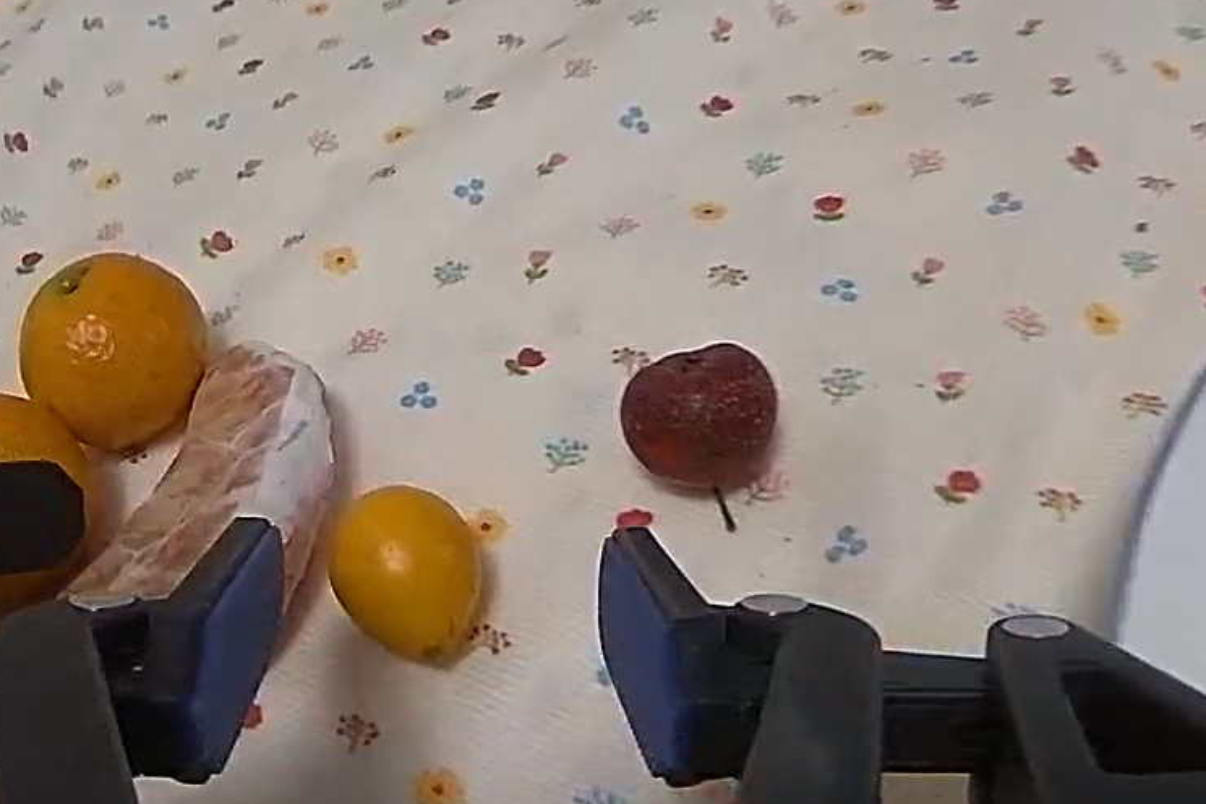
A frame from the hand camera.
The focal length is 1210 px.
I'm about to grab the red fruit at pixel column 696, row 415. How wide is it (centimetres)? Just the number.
2.6

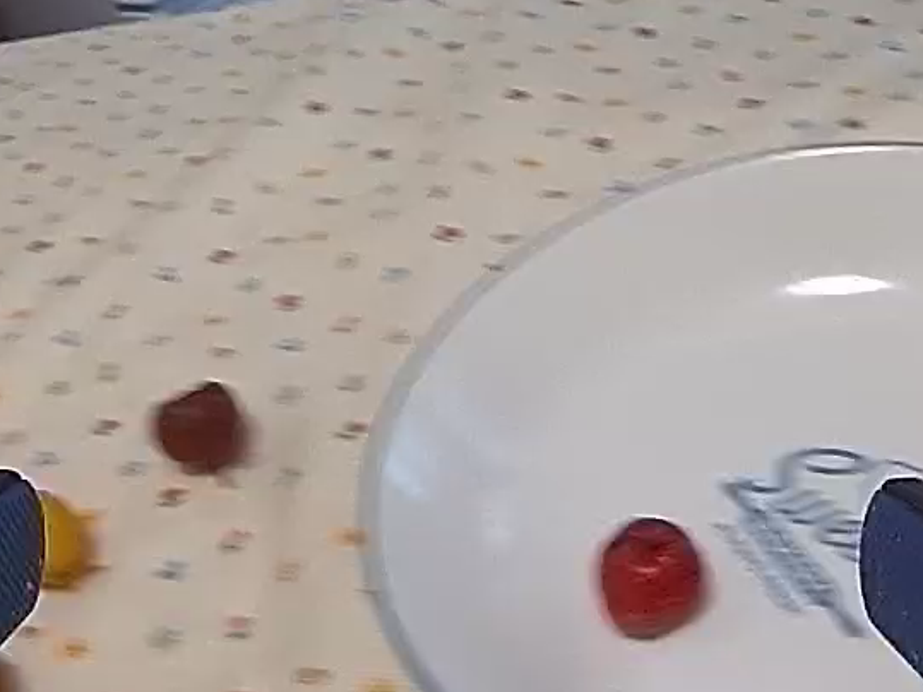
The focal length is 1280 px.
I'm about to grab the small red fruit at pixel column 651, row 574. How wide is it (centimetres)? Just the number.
2.3

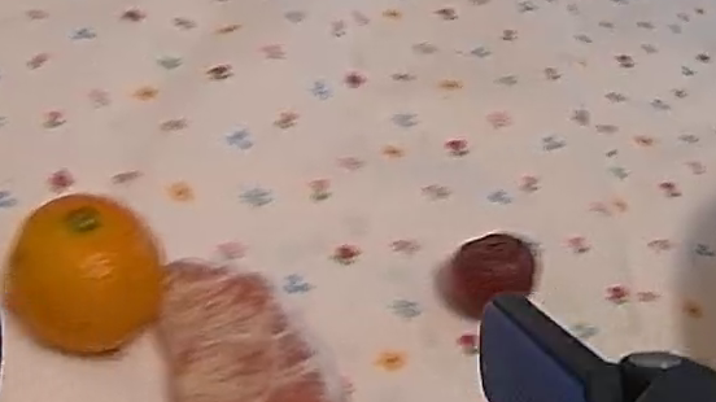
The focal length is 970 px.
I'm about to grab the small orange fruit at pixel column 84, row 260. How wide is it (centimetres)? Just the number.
3.9

